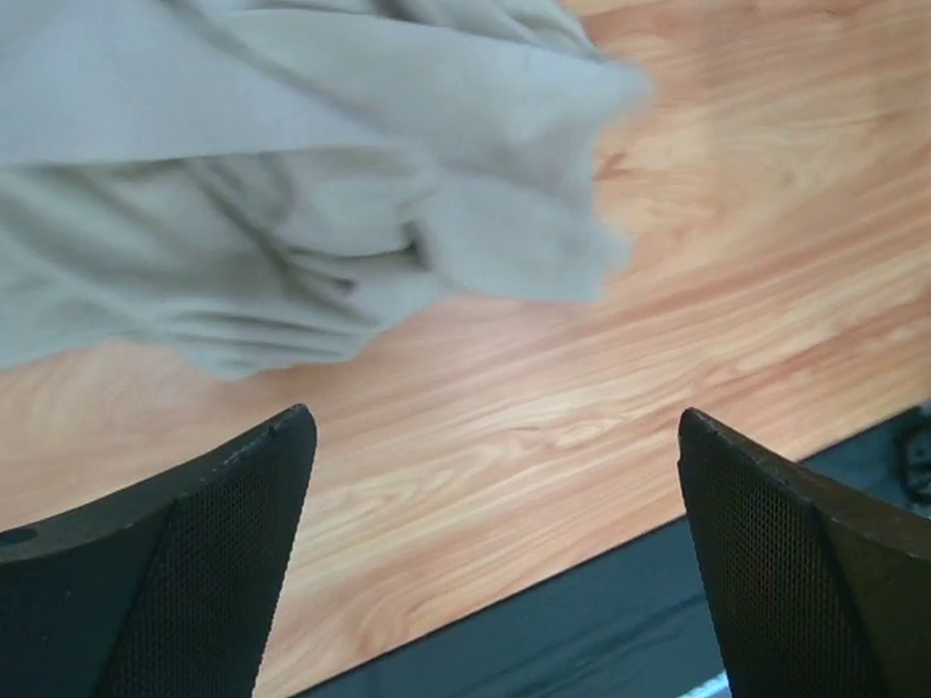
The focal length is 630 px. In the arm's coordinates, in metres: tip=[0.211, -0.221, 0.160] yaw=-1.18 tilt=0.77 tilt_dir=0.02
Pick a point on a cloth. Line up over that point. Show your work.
Cloth: pixel (248, 155)
Spot straight below the gripper: (392, 337)
Offset right in the image: about -0.058 m
Offset up in the image: about 0.079 m
Image right, in the arm's axes = (cos(yaw), sin(yaw)) = (cos(-1.18), sin(-1.18)) = (0.381, -0.925)
Image up, in the arm's axes = (-sin(yaw), cos(yaw)) = (0.925, 0.381)
Move = offset right * image right + offset up * image up = -0.058 * (0.381, -0.925) + 0.079 * (0.925, 0.381) = (0.051, 0.084) m
Goal = tip + move = (0.211, -0.221) + (0.051, 0.084) = (0.262, -0.137) m
Length of the move = sqrt(0.051^2 + 0.084^2) = 0.098 m
Lined up before moving (within 0.02 m)? 0.098 >= 0.02, so no
